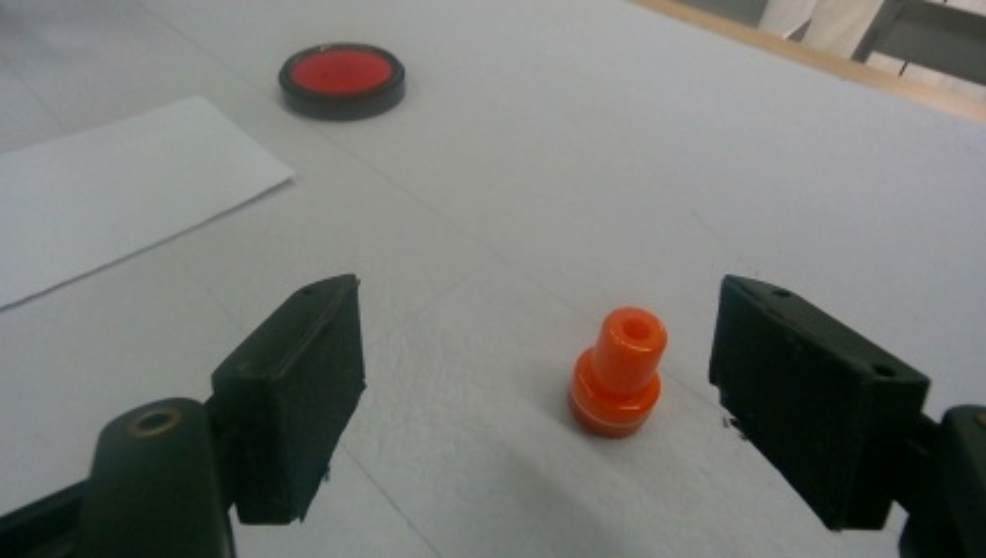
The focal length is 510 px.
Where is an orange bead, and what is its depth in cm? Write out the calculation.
Position in the image: (615, 394)
Opposite edges: (578, 363), (658, 379)
Size in the image = sqrt((658 - 578)^2 + (379 - 363)^2) = 82 px
Physical size ≈ 2.3 cm
Depth = focal length * physical size / size in the image = 510 * 2.3 / 82 = 14.3 cm
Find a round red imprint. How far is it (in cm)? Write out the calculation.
Position in the image: (338, 73)
Opposite edges: (291, 72), (391, 72)
Size in the image = 391 - 291 = 100 px
Physical size ≈ 5.4 cm
Depth = focal length * physical size / size in the image = 510 * 5.4 / 100 = 27.5 cm
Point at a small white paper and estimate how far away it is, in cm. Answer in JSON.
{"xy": [108, 189], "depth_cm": 21.8}
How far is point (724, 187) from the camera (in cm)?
24.5
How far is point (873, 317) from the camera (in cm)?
19.5
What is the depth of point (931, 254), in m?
0.222
